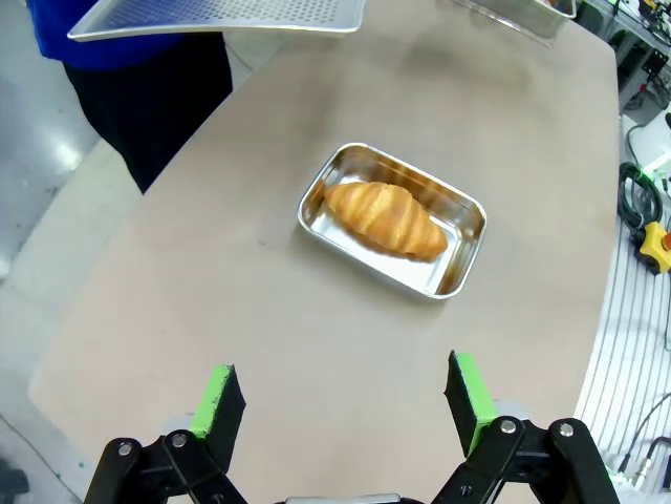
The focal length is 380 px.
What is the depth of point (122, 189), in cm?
145.3
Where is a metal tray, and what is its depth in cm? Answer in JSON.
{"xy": [438, 278], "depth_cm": 42.0}
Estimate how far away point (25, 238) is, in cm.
135.4
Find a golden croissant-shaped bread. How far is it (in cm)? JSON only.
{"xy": [381, 210], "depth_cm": 40.3}
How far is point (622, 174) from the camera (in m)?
0.650
